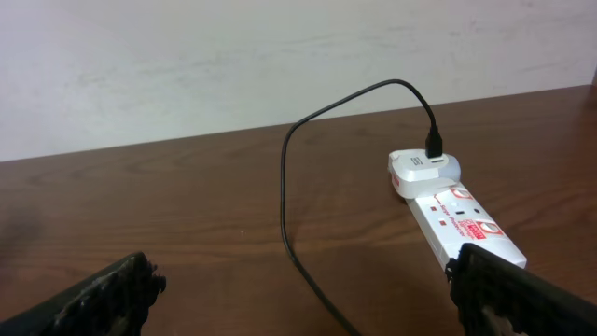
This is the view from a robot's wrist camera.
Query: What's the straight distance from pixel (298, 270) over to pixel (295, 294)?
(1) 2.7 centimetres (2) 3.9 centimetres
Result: (1)
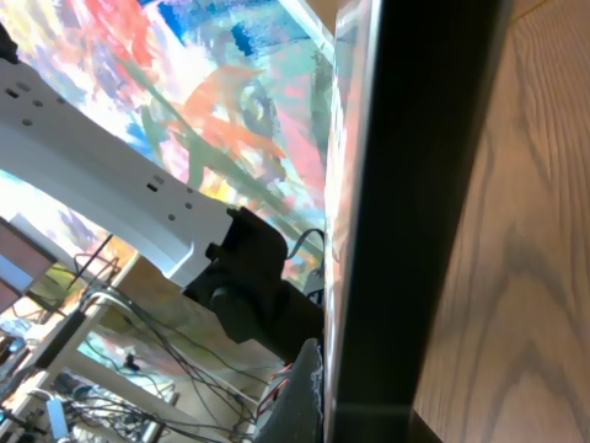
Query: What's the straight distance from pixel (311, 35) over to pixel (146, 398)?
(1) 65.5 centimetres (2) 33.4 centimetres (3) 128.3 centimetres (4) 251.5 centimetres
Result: (3)
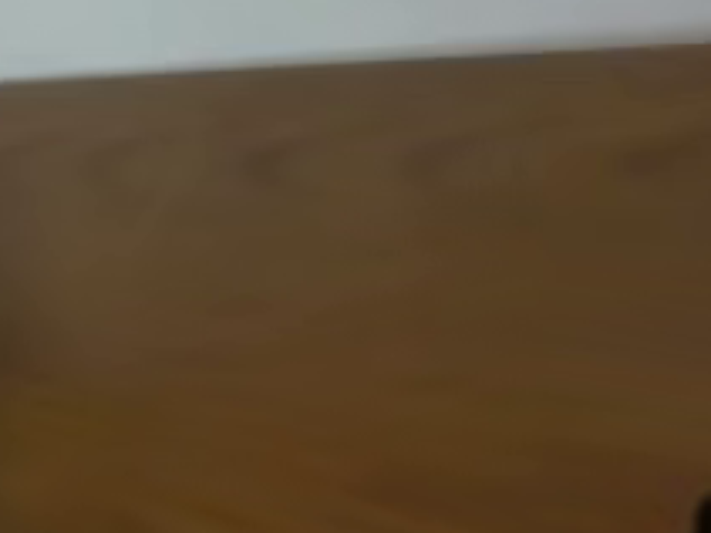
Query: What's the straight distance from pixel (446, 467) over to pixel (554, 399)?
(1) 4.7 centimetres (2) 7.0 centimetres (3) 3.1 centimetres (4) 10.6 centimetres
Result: (1)
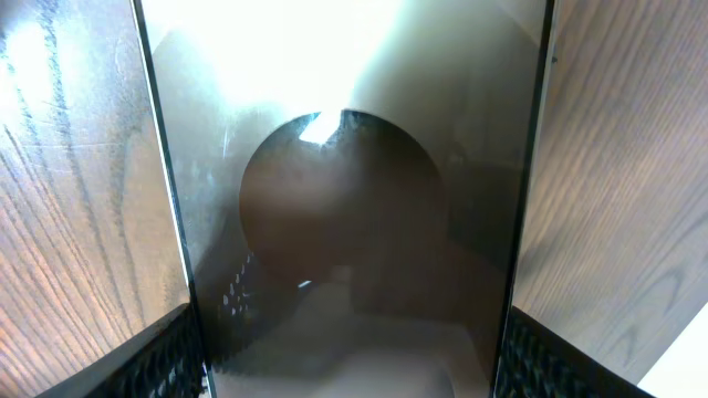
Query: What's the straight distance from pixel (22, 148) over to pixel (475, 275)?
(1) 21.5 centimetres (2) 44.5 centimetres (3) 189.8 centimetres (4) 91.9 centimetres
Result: (1)
